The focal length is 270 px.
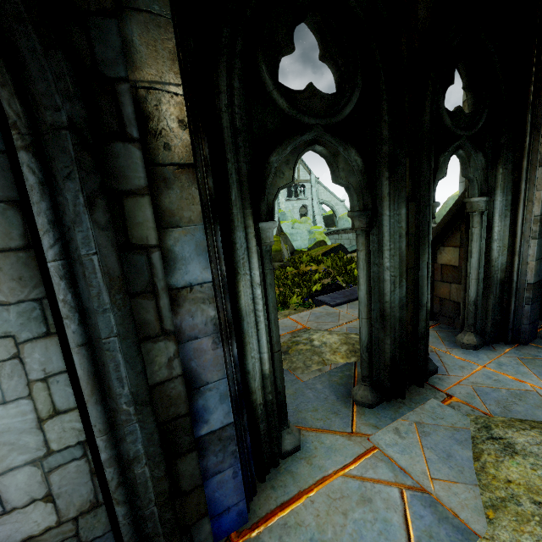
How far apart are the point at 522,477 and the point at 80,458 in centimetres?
312

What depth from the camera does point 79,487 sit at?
1.54 metres

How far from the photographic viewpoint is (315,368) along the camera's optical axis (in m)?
3.96

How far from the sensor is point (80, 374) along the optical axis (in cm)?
140

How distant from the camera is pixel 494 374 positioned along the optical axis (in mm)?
3492

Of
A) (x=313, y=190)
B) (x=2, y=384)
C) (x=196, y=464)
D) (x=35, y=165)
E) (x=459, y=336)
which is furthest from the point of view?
(x=313, y=190)

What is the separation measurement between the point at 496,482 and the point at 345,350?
2.27 metres

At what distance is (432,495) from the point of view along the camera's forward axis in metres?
2.12

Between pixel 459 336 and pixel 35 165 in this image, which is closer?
pixel 35 165

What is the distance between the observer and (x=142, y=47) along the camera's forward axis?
52.9 inches

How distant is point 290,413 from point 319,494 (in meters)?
0.95

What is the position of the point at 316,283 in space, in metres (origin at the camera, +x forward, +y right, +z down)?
(8.57, 1.43, 0.39)

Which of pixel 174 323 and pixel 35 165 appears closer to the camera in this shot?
pixel 35 165

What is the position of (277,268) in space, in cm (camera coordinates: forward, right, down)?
(1177, 28, -9)

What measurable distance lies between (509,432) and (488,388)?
0.87 meters

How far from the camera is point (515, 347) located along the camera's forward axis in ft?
13.2

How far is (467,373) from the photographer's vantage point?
11.7 feet

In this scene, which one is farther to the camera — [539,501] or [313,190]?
[313,190]

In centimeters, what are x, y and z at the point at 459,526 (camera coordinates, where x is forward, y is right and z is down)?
(191, 133, 180)

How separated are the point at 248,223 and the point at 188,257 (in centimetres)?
61

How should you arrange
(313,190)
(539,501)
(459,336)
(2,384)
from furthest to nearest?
(313,190)
(459,336)
(539,501)
(2,384)

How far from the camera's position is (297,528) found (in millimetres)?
1988

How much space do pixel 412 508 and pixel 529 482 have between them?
2.99 feet
